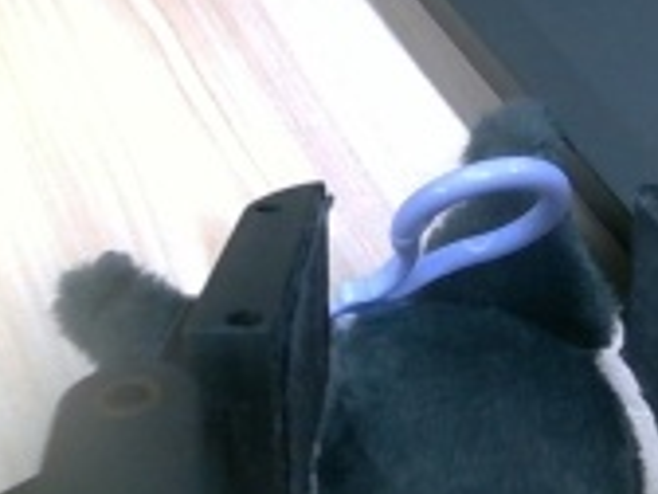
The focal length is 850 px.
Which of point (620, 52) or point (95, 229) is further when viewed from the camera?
point (95, 229)

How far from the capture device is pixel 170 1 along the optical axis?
212mm

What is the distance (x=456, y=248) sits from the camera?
0.356 feet

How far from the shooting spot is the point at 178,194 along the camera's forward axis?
194 millimetres

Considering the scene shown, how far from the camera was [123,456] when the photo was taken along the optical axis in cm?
6.4

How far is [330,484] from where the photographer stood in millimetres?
94

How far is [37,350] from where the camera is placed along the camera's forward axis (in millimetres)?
193

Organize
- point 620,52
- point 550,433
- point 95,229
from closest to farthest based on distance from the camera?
point 550,433
point 620,52
point 95,229

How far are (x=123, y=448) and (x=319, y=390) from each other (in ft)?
0.101

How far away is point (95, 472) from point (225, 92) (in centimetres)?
14.6

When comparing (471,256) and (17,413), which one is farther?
(17,413)

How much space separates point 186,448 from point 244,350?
12 mm

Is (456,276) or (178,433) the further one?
(456,276)

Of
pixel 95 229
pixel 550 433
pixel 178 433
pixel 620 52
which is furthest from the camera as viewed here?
pixel 95 229

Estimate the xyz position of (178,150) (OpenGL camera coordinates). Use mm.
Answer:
(-34, 22, -198)

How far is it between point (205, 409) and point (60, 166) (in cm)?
14.8

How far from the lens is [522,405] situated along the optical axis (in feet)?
0.321

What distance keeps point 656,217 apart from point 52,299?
14.3cm

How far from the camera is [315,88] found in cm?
19.2

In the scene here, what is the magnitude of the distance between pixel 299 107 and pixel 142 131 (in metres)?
0.038

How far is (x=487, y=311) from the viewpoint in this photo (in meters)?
0.112

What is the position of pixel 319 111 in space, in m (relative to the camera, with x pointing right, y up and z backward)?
(-0.002, 0.030, -0.190)

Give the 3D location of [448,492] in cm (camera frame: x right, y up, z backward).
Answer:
(1.3, -2.7, -9.5)
